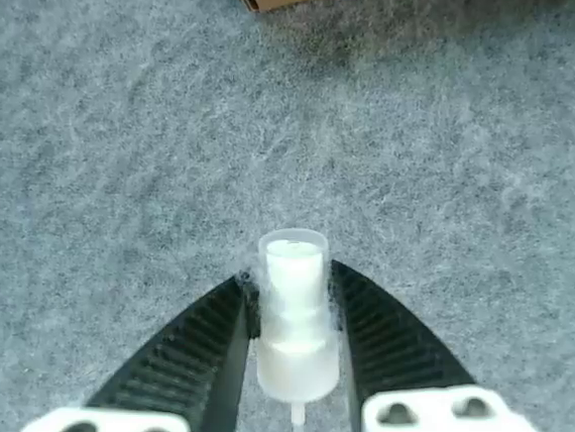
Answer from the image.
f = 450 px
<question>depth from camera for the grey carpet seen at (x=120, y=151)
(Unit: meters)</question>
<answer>0.18</answer>
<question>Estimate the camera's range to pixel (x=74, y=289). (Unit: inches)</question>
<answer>8</answer>
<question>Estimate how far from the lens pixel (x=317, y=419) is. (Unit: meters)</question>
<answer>0.19</answer>
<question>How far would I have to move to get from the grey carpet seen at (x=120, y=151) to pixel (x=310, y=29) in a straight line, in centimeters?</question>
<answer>9</answer>
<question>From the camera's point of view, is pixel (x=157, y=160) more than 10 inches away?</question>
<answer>no</answer>
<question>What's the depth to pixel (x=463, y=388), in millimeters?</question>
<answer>81</answer>
